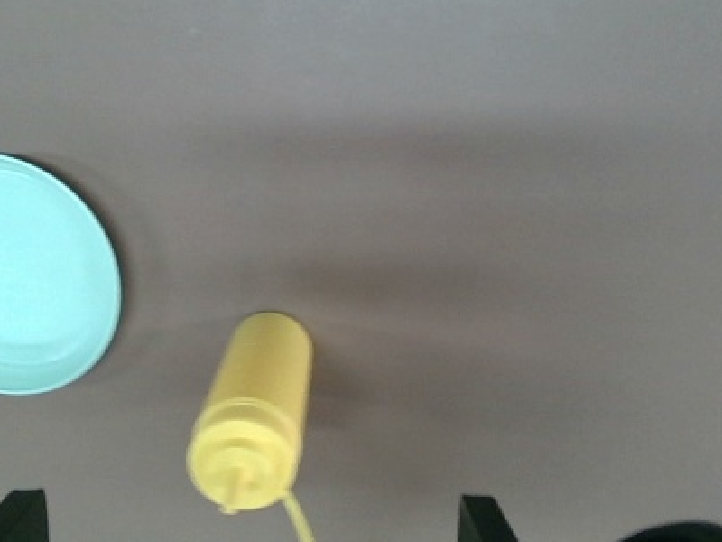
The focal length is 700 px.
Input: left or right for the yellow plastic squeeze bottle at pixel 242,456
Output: left
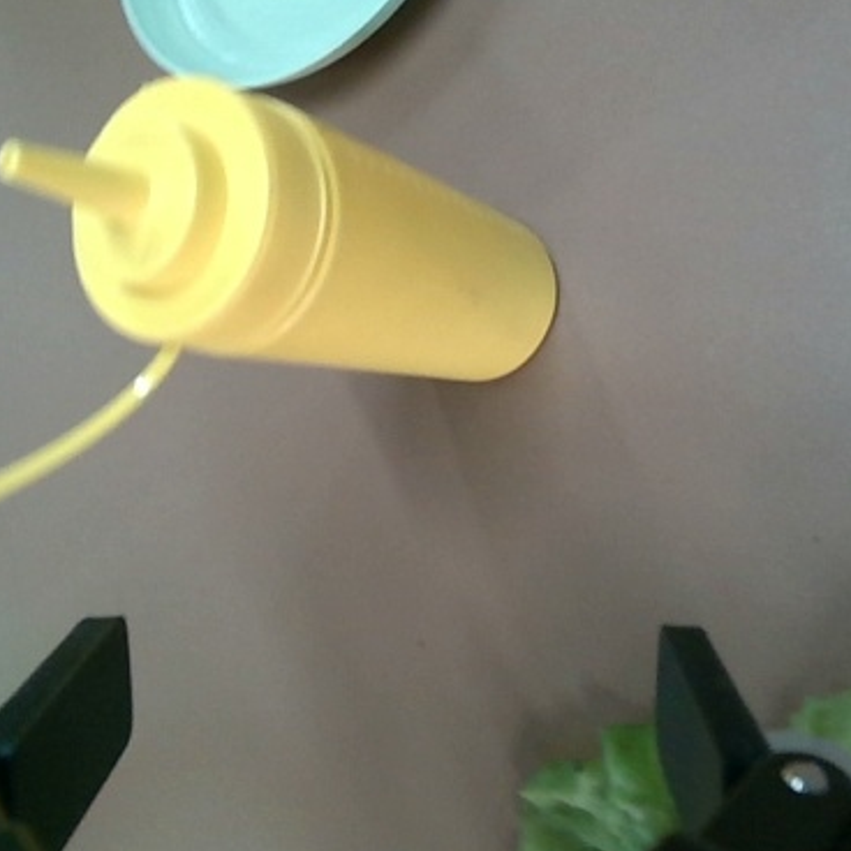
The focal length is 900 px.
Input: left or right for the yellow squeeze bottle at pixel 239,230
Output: left
